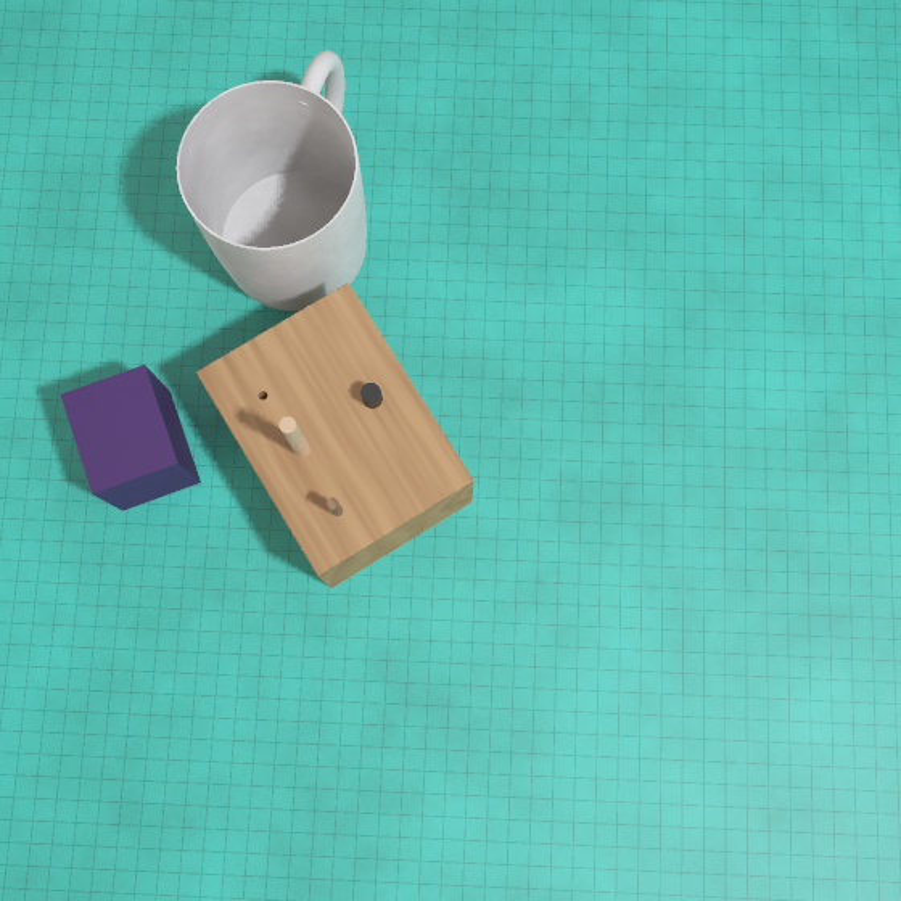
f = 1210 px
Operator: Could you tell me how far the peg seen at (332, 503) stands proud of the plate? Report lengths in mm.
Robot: approx. 23 mm
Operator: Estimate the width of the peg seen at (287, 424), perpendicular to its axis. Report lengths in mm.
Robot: approx. 7 mm
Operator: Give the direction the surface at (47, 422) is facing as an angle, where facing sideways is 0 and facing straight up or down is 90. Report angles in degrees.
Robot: approx. 90 deg
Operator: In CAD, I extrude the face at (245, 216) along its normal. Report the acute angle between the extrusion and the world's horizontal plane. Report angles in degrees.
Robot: approx. 90 deg
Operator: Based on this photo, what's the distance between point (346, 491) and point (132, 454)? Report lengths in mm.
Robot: approx. 103 mm
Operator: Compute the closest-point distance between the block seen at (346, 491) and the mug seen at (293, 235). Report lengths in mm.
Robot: approx. 15 mm
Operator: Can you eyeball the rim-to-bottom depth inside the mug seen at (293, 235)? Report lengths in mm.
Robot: approx. 90 mm
